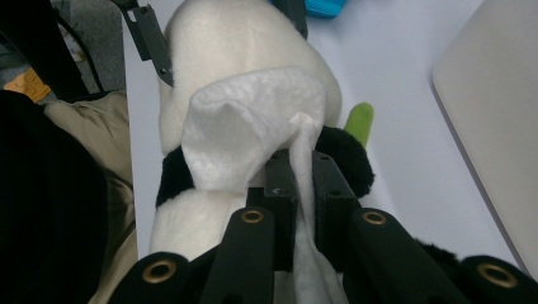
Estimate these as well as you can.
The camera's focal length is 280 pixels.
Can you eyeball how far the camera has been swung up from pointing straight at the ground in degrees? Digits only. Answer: 23
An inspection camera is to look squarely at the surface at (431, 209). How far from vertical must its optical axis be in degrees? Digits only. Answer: 0
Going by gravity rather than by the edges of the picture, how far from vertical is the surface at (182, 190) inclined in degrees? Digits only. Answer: 67
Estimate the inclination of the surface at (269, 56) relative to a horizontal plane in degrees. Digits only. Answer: 24
